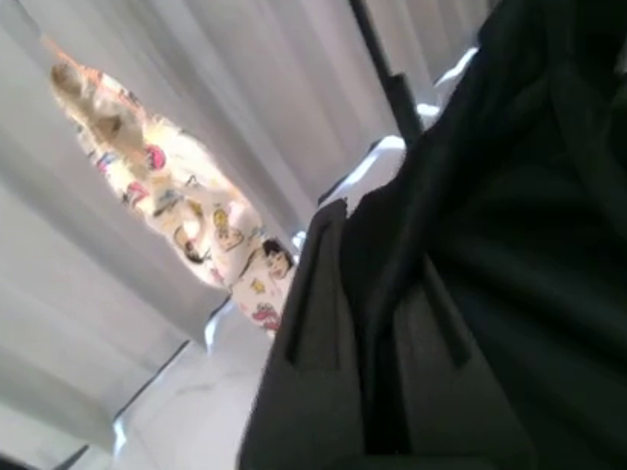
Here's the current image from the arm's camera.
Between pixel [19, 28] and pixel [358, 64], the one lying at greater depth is pixel [358, 64].
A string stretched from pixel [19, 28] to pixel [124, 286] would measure 2.3 feet.
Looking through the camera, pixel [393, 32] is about 5.4 feet away.
